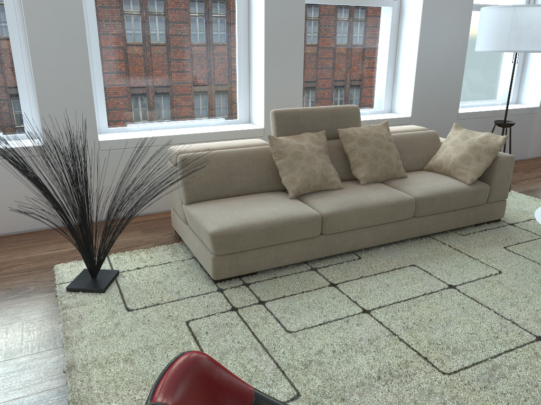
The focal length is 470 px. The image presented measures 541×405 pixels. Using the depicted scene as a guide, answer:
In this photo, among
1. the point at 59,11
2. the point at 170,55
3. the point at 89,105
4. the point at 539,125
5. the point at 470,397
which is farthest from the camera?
the point at 539,125

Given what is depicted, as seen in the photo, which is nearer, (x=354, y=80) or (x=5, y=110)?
(x=5, y=110)

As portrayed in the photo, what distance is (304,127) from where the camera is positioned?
361cm

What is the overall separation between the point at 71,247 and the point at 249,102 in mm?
2109

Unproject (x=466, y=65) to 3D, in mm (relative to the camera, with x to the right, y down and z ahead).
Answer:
(2342, -1640, 5606)

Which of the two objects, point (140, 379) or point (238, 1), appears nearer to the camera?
point (140, 379)

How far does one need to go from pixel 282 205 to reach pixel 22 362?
1.71 meters

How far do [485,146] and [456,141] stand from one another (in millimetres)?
243

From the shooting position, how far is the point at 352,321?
2.50 metres

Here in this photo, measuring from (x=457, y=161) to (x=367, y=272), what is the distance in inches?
54.0

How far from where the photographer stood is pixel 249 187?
3.34 metres

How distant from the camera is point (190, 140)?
404 centimetres

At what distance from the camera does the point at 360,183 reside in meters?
3.58

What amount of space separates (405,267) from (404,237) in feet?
1.30

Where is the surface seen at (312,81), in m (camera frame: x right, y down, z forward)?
(0.43, -1.23, 4.76)

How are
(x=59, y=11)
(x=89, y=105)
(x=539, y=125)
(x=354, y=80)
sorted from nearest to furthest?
(x=59, y=11), (x=89, y=105), (x=354, y=80), (x=539, y=125)

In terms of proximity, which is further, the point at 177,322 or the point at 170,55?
the point at 170,55

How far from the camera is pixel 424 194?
344 centimetres

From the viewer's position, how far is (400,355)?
223 cm

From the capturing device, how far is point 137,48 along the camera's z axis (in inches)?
155

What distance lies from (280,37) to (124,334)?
287cm

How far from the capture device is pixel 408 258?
3.22 metres

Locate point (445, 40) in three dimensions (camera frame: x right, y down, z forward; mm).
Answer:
(1844, -1705, 4933)
